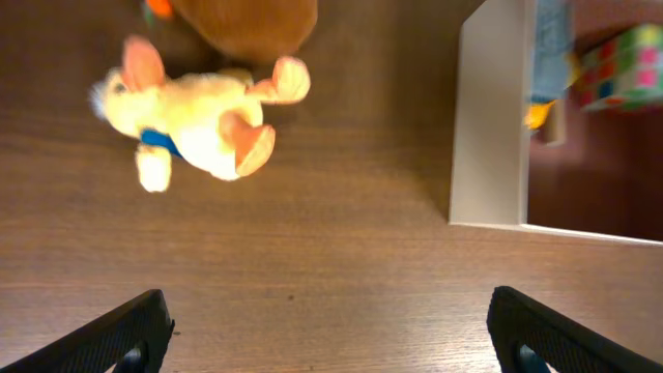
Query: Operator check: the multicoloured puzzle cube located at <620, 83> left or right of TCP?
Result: right
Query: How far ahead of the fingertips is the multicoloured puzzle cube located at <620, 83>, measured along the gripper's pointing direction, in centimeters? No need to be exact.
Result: 24 cm
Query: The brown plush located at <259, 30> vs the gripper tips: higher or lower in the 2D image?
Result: higher
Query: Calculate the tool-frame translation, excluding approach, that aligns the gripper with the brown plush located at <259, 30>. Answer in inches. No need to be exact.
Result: 2 in to the left, 3 in up
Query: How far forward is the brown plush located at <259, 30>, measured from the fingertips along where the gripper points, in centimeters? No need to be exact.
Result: 21 cm
